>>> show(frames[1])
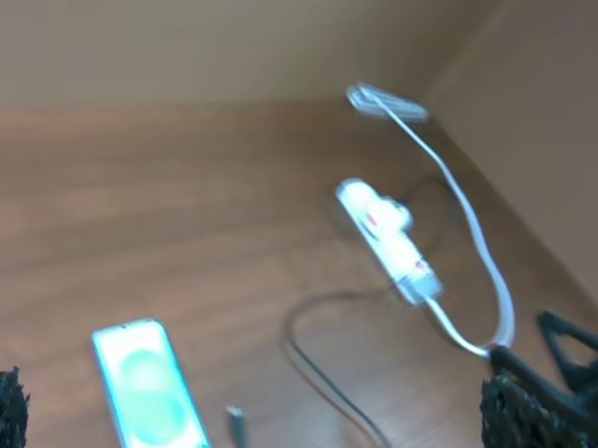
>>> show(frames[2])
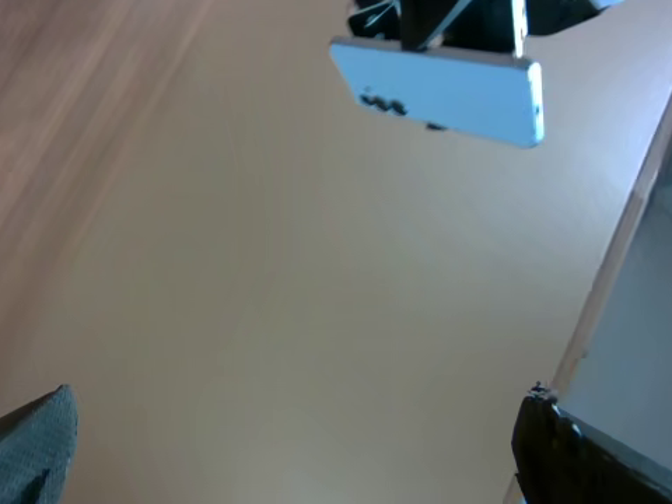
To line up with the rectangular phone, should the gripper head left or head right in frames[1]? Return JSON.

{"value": "left"}

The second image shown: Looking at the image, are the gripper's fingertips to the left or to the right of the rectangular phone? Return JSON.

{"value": "left"}

